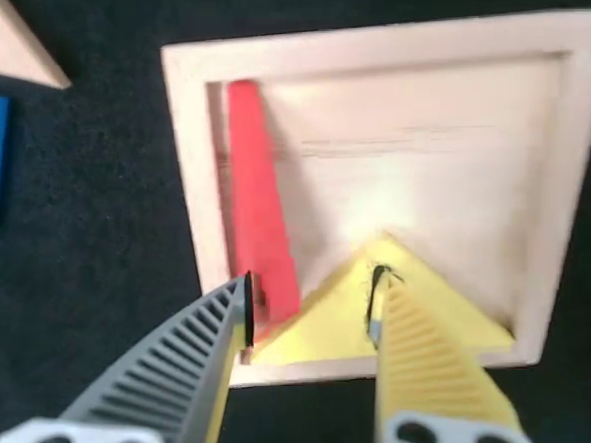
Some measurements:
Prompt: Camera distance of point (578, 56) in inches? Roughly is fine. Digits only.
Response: 5

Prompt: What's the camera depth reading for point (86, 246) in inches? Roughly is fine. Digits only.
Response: 6

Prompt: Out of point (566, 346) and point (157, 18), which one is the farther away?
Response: point (566, 346)

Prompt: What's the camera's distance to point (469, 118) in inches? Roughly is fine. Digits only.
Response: 5

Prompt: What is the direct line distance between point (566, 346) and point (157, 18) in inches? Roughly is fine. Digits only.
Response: 7

